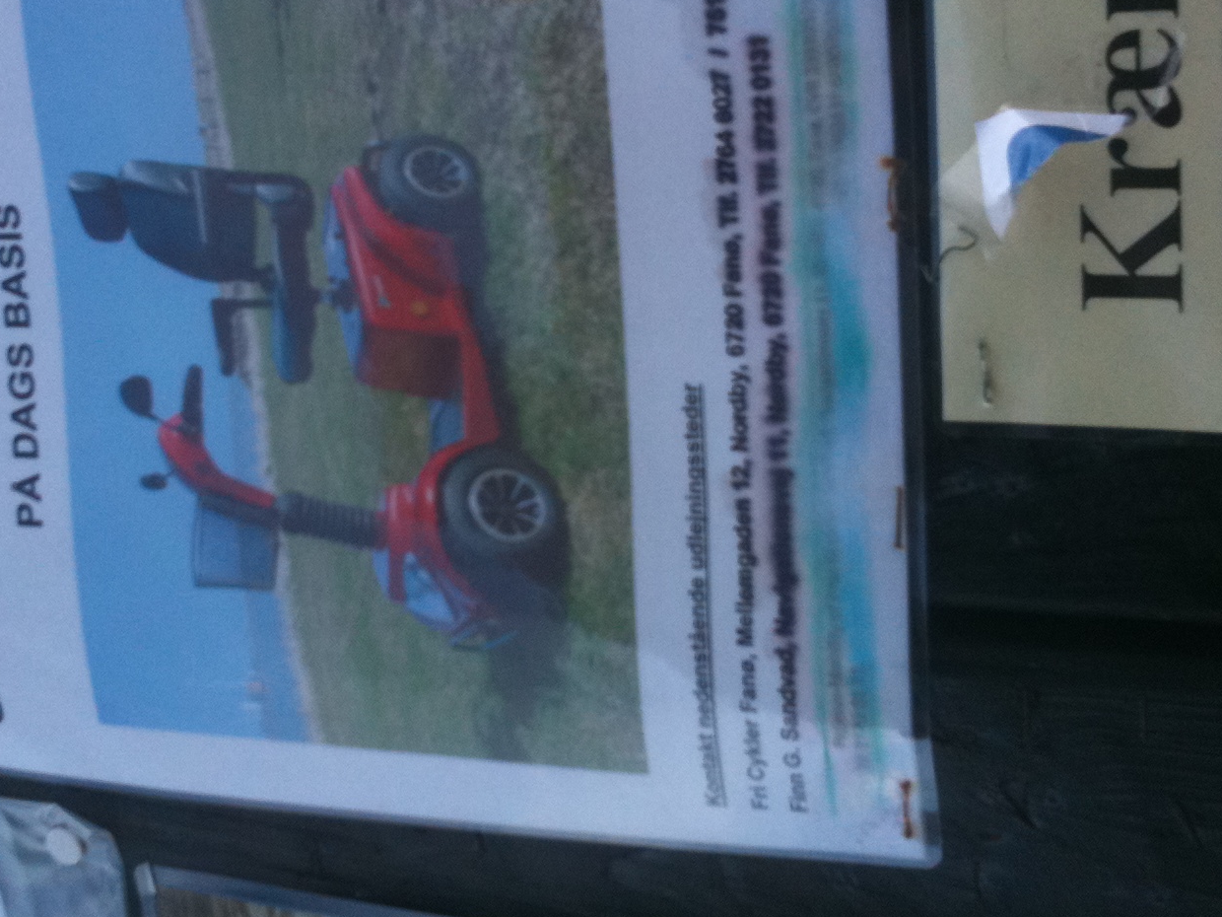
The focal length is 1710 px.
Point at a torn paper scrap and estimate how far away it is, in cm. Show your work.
Pixel: (1029, 149)
Opposite edges: (981, 183), (1121, 112)
Span in pixels = sqrt((1121 - 981)^2 + (183 - 112)^2) = 157 px
Real span: about 3.5 cm
Depth = focal length * real span / span in pixels = 1710 * 3.5 / 157 = 38.1 cm
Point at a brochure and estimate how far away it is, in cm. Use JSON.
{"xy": [339, 347], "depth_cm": 44.0}
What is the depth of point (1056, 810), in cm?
42.7
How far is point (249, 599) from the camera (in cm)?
45.9
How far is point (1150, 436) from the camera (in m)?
0.395
